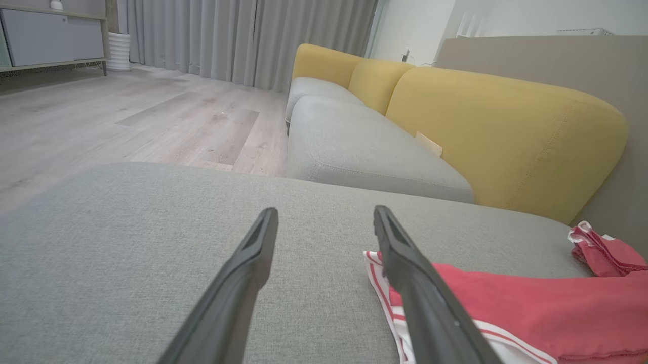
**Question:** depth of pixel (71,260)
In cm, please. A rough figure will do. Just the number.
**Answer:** 22

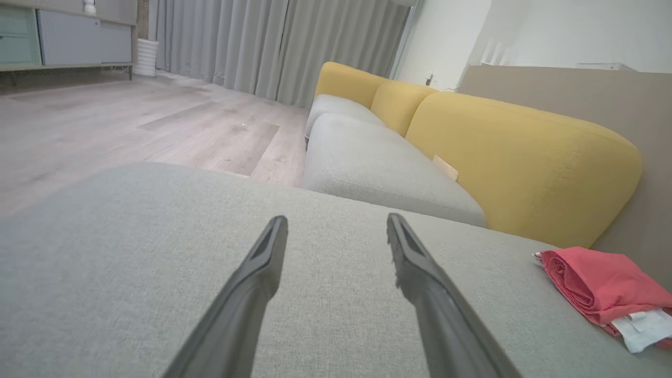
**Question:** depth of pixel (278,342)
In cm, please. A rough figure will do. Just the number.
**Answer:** 21

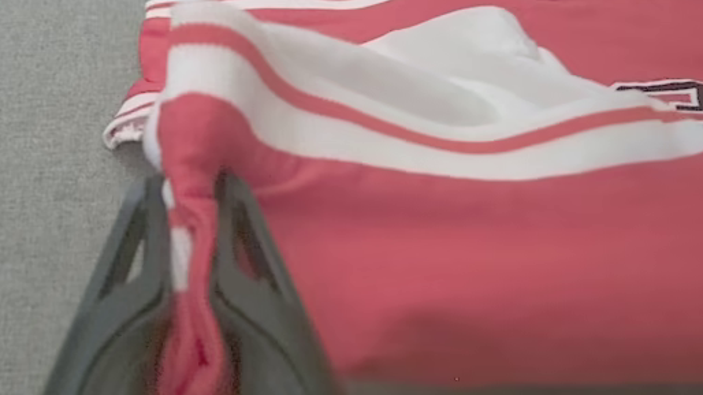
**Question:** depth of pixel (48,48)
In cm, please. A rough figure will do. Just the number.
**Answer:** 26

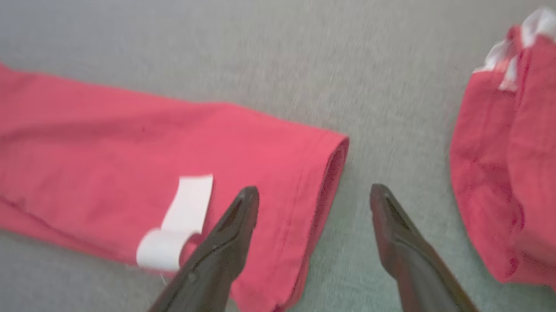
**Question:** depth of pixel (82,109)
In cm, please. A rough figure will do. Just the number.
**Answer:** 23

